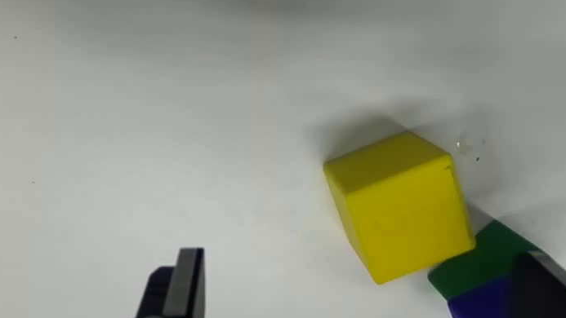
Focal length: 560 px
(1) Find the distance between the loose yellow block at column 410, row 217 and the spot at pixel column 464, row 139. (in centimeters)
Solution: It comes to 7.1 centimeters.
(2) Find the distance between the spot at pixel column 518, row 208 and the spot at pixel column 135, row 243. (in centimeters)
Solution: It comes to 21.0 centimeters.
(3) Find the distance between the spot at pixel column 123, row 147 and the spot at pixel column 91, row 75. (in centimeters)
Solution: It comes to 3.8 centimeters.
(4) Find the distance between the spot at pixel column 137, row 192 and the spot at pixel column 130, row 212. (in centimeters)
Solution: It comes to 1.2 centimeters.
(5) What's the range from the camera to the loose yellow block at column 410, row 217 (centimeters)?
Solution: Depth: 25.4 centimeters.
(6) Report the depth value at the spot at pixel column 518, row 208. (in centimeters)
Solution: It's roughly 31.6 centimeters from the lens.
